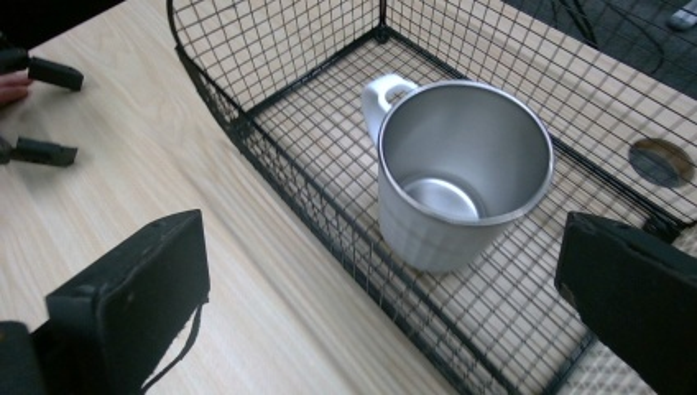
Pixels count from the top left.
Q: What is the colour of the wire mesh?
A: Black
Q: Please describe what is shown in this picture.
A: A mug with a white handle and a silver-grey interior stands inside a black wire basket on a light wooden surface, with dark gripper parts visible at the edges.
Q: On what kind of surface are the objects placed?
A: A light wood-grain tabletop
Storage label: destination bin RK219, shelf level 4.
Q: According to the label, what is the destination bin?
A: The destination bin is RK219.
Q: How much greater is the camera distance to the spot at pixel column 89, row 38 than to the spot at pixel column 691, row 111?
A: 0.097 metres.
